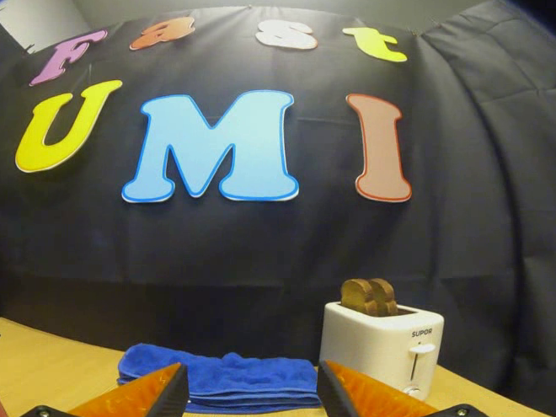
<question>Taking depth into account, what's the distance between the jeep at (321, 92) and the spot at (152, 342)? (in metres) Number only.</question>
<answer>not in this picture</answer>
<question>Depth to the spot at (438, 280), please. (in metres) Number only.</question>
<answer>0.537</answer>
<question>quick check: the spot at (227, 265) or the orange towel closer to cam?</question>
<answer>can't see any orange towel</answer>
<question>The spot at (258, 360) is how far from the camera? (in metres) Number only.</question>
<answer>0.423</answer>
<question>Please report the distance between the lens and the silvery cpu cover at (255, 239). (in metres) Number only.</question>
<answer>not in view</answer>
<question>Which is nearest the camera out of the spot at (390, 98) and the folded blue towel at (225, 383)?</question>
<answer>folded blue towel at (225, 383)</answer>
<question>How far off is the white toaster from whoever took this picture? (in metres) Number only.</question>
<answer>0.268</answer>
